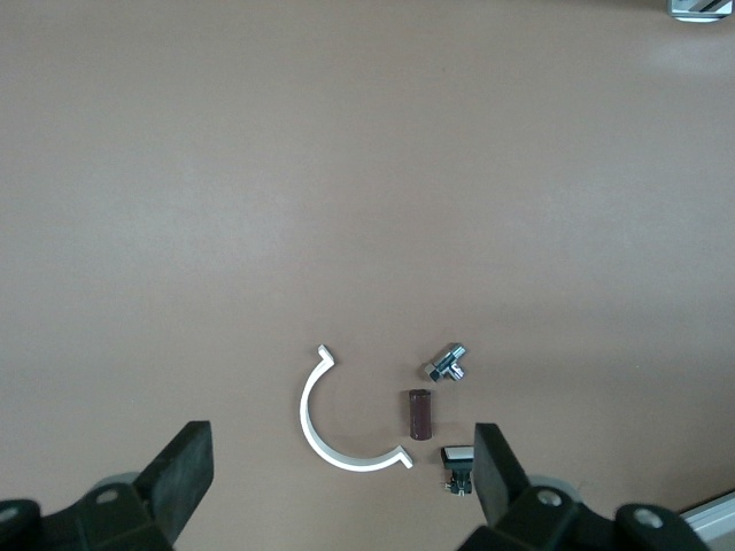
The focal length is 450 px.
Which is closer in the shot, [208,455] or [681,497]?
[208,455]

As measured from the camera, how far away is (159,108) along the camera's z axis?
0.581 m

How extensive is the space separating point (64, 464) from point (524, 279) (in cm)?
67.0

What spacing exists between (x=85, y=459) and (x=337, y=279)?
41.9cm

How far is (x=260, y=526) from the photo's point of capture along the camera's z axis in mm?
606

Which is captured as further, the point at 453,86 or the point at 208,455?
the point at 453,86

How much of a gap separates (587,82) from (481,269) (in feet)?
0.950

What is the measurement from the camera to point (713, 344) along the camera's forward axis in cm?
61.3

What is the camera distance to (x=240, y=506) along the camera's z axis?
0.604 m

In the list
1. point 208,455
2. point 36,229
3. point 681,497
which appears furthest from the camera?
point 681,497

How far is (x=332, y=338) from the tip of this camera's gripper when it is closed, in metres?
0.437

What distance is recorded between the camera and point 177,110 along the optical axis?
0.582 metres

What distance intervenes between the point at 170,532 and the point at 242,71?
587mm

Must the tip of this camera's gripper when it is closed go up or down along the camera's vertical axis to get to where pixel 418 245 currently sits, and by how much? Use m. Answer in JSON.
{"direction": "up", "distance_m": 0.110}

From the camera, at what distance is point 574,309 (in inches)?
23.85

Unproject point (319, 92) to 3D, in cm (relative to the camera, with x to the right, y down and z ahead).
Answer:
(-6.8, -24.9, 58.6)

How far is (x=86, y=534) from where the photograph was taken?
9.5cm

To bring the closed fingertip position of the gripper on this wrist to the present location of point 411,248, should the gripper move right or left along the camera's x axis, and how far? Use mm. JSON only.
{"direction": "right", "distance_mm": 65}

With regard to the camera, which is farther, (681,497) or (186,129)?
(681,497)

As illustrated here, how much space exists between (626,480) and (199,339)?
0.622 m

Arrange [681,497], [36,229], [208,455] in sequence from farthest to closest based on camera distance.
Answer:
[681,497] → [36,229] → [208,455]

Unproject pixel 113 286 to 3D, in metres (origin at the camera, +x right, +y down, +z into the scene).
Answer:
(-0.343, 0.008, 0.589)

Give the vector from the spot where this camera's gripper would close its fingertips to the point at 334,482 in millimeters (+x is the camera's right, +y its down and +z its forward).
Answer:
(-39, 215, 442)

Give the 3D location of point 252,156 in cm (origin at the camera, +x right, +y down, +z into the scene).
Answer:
(-15.7, -16.4, 58.7)

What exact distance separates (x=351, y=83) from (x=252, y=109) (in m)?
0.136

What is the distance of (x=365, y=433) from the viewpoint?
60.5 centimetres

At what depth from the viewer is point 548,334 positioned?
0.606 m
